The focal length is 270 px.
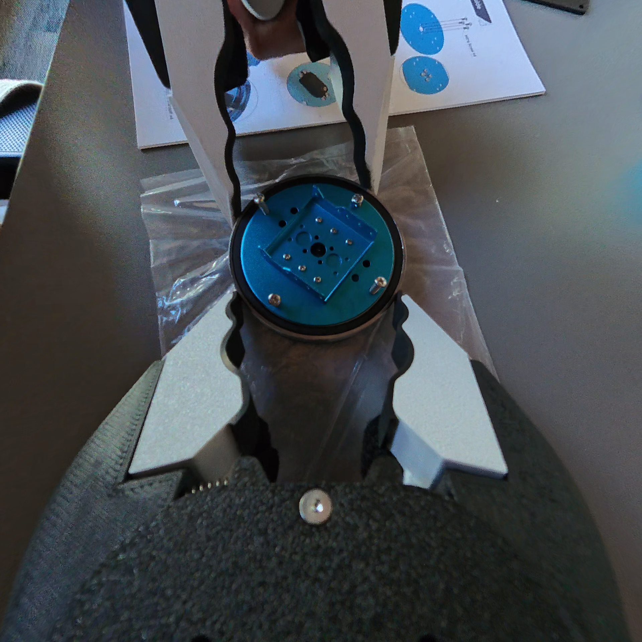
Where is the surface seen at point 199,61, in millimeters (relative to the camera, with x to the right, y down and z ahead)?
(-49, -106, 110)

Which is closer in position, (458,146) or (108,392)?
(108,392)

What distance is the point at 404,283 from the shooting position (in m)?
0.159

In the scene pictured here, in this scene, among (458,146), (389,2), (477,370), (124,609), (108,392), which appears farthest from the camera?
(458,146)

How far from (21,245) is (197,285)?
0.102 m

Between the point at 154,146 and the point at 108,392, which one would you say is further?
the point at 154,146

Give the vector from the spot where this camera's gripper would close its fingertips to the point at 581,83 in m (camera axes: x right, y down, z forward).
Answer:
(0.195, -0.162, 0.049)

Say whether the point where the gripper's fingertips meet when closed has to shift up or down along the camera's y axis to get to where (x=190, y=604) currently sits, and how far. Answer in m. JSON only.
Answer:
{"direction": "down", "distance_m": 0.056}

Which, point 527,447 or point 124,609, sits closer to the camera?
point 124,609

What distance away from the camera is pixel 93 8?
0.193m

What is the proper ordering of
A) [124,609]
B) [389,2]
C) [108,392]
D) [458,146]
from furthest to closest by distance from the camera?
[458,146]
[108,392]
[389,2]
[124,609]

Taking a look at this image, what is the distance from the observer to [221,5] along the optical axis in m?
0.103

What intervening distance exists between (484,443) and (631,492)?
15.4 centimetres

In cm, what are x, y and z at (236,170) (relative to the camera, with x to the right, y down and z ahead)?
(-5.4, -9.6, 17.0)

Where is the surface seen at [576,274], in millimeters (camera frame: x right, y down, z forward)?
(157, -28, 166)

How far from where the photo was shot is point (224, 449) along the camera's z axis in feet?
0.219

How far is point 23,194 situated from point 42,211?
0.017m

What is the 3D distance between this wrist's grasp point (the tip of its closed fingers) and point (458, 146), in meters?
0.144

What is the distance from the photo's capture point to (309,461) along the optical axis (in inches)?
5.32

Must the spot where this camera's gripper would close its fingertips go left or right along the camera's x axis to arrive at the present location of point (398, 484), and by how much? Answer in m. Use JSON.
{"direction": "right", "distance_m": 0.017}

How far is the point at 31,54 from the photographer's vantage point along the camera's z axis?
1106mm

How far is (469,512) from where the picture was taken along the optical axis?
49 millimetres

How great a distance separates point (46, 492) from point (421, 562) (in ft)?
0.566

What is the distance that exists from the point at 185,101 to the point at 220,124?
0.59 inches

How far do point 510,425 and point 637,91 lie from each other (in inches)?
11.98

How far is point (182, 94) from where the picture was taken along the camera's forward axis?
0.375 feet

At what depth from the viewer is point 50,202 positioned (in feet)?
0.522
